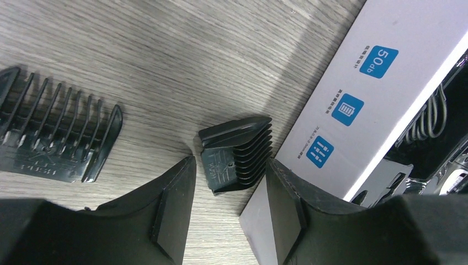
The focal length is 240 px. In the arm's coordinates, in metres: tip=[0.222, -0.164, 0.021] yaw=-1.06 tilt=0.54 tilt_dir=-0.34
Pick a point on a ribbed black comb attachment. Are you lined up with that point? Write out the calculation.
Ribbed black comb attachment: pixel (236, 143)
Going straight down, the gripper lands at: (227, 160)
Error right in the image ≈ 0.005 m
Error up in the image ≈ 0.013 m
Image right, in the arm's axes = (cos(yaw), sin(yaw)) = (cos(-1.06), sin(-1.06)) = (0.489, -0.872)
Image up, in the arm's axes = (-sin(yaw), cos(yaw)) = (0.872, 0.489)
Move = error right * image right + error up * image up = 0.005 * (0.489, -0.872) + 0.013 * (0.872, 0.489) = (0.014, 0.002) m
Target = tip + move = (0.222, -0.164) + (0.014, 0.002) = (0.236, -0.162) m
Length of the move = sqrt(0.014^2 + 0.002^2) = 0.014 m
Lined up (within 0.02 m)? 0.014 < 0.02, so yes
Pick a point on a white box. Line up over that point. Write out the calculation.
White box: pixel (407, 36)
Going straight down, the gripper lands at: (227, 160)
Error right in the image ≈ 0.082 m
Error up in the image ≈ 0.073 m
Image right, in the arm's axes = (cos(yaw), sin(yaw)) = (cos(-1.06), sin(-1.06)) = (0.489, -0.872)
Image up, in the arm's axes = (-sin(yaw), cos(yaw)) = (0.872, 0.489)
Move = error right * image right + error up * image up = 0.082 * (0.489, -0.872) + 0.073 * (0.872, 0.489) = (0.104, -0.036) m
Target = tip + move = (0.222, -0.164) + (0.104, -0.036) = (0.326, -0.200) m
Length of the move = sqrt(0.104^2 + (-0.036)^2) = 0.110 m
Lined up to begin with (within 0.02 m)? 0.110 >= 0.02, so no
